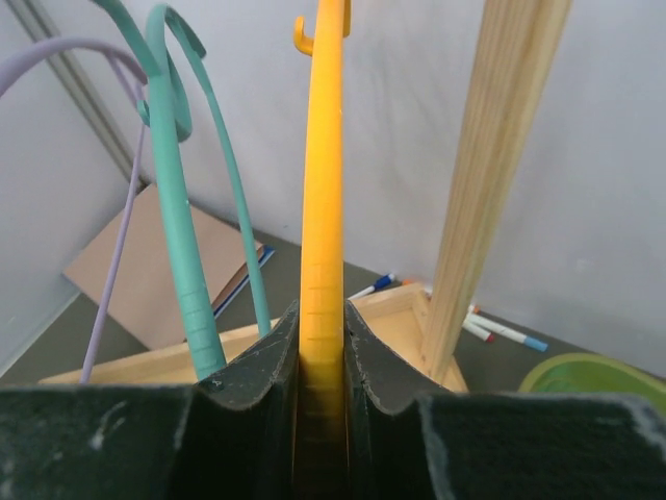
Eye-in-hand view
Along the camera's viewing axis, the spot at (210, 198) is 77.3 cm out.
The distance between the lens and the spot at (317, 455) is 9.6 cm.
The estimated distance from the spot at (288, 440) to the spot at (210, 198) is 74.3 cm.
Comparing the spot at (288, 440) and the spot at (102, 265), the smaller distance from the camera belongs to the spot at (288, 440).
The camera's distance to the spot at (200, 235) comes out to 72.8 cm.
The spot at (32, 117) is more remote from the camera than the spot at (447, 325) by 20.5 cm.
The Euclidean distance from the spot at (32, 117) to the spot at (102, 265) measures 26.2 cm.
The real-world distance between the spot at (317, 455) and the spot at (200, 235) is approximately 67.8 cm.
